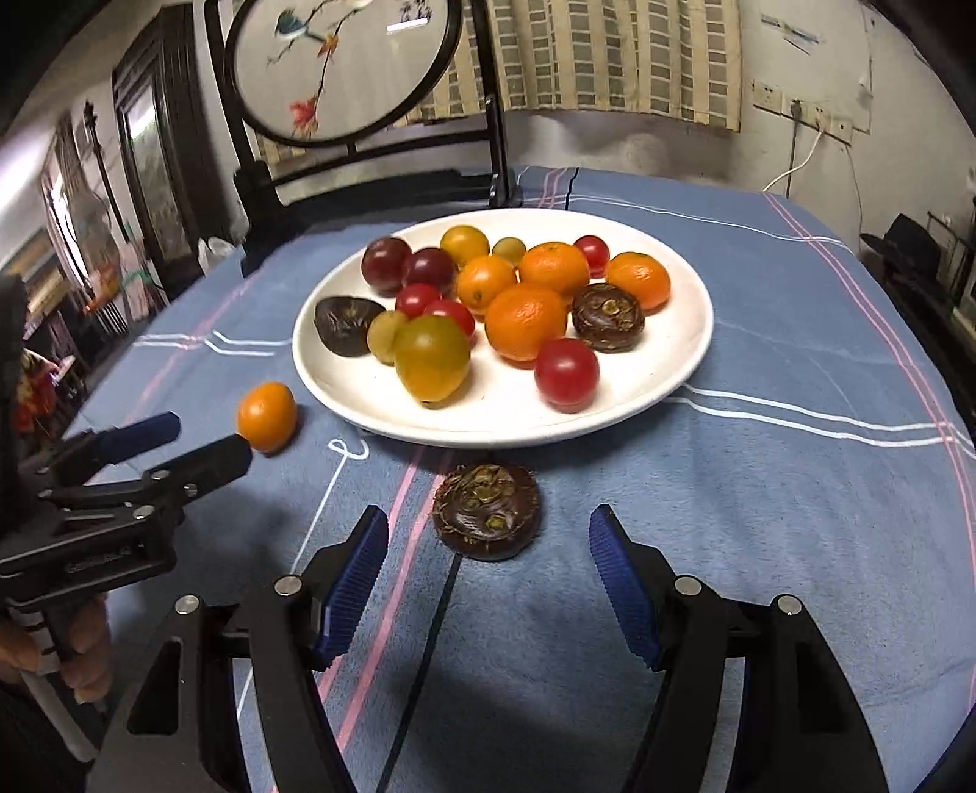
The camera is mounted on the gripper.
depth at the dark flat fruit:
14 cm
